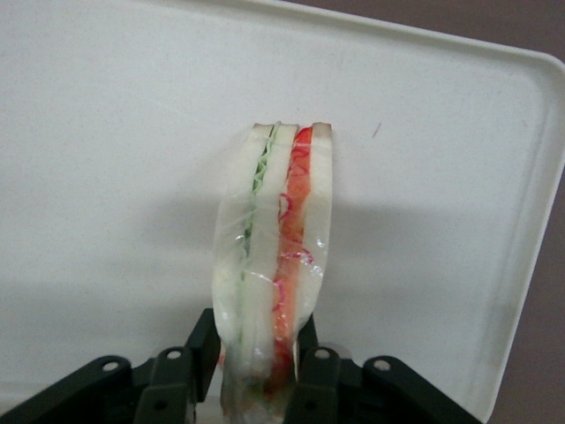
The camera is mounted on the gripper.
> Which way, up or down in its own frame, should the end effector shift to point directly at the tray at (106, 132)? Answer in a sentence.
For pointing at the tray at (106, 132), the required vertical shift in the end effector's frame is up.
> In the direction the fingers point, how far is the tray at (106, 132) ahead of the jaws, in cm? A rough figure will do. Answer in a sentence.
The forward offset of the tray at (106, 132) from the gripper's fingertips along the approach axis is 5 cm.
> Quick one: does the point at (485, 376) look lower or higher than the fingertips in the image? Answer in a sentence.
The point at (485, 376) is lower in the image.
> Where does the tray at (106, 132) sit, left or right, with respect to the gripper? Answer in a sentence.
Measured against the claw, the tray at (106, 132) lies left.
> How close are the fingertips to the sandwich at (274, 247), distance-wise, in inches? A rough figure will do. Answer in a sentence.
The sandwich at (274, 247) lies roughly 2 in from the fingertips.
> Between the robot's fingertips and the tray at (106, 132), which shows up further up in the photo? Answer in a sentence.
In the photo, the tray at (106, 132) appears further up.
